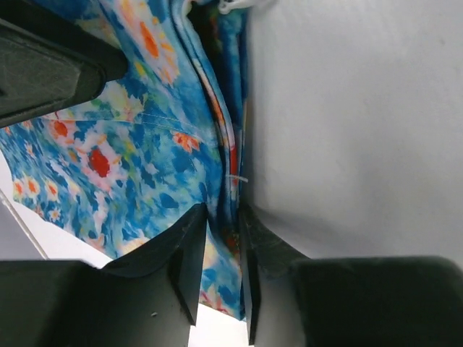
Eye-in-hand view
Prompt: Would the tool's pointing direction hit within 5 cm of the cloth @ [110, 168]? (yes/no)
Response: No.

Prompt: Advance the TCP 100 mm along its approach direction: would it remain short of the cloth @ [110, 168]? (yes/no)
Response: No.

